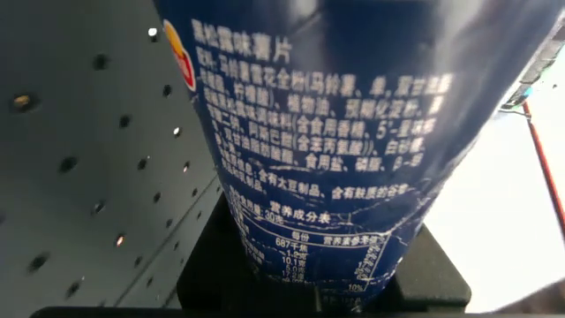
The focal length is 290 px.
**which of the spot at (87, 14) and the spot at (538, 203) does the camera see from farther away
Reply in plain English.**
As for the spot at (87, 14) and the spot at (538, 203), the farther away is the spot at (538, 203).

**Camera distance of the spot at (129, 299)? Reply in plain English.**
Measured from the camera, the spot at (129, 299) is 153 millimeters away.

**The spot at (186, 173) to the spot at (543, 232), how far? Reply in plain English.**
The real-world distance between the spot at (186, 173) and the spot at (543, 232) is approximately 319 millimeters.

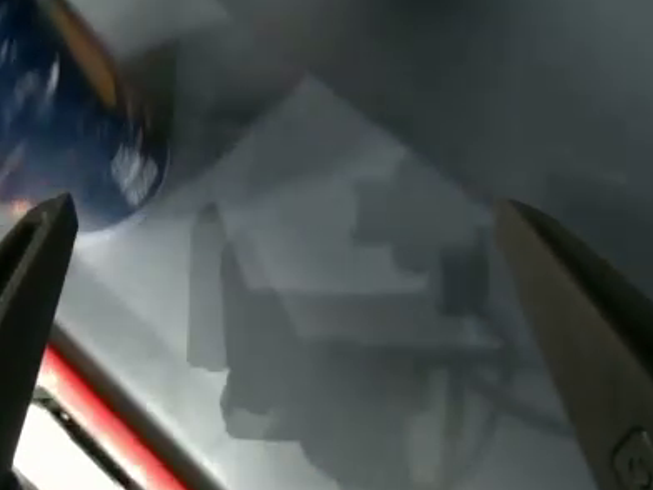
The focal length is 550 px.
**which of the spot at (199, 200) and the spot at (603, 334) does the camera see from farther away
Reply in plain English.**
As for the spot at (199, 200) and the spot at (603, 334), the farther away is the spot at (199, 200).

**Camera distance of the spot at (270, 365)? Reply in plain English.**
Measured from the camera, the spot at (270, 365) is 207 millimeters away.

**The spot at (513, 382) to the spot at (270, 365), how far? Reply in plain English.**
The real-world distance between the spot at (513, 382) and the spot at (270, 365) is approximately 91 millimeters.

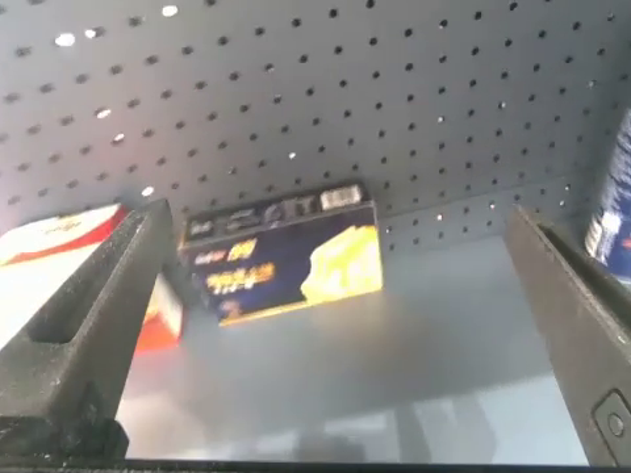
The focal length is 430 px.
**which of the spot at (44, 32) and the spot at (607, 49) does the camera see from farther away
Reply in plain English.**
As for the spot at (44, 32) and the spot at (607, 49), the farther away is the spot at (607, 49).

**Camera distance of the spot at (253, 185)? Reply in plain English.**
Measured from the camera, the spot at (253, 185) is 371 millimeters away.

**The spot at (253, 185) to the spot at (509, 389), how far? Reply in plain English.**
The real-world distance between the spot at (253, 185) and the spot at (509, 389) is approximately 259 millimeters.

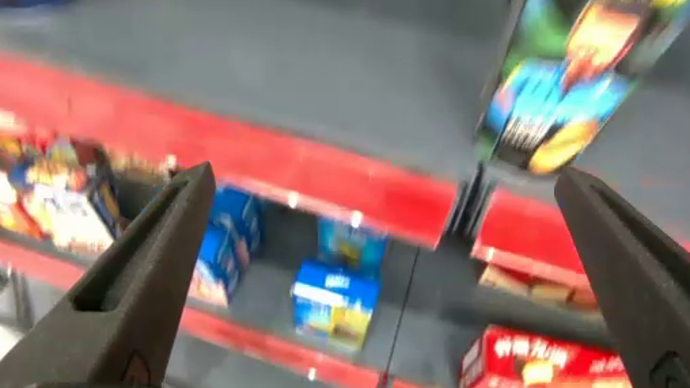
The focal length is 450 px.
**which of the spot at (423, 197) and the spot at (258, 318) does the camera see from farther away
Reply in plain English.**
As for the spot at (423, 197) and the spot at (258, 318), the farther away is the spot at (258, 318).

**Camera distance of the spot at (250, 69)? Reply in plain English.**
Measured from the camera, the spot at (250, 69) is 306 millimeters away.

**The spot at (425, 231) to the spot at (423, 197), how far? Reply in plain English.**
The real-world distance between the spot at (425, 231) and the spot at (423, 197) is approximately 25 millimeters.

